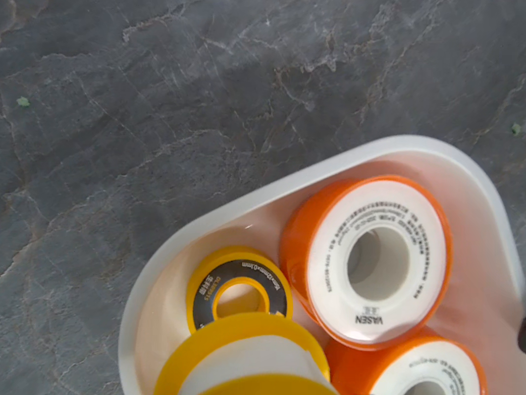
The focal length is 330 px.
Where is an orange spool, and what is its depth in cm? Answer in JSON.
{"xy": [366, 254], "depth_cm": 15.1}
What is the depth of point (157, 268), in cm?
11.3
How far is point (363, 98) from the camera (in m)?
0.191
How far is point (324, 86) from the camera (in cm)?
18.6
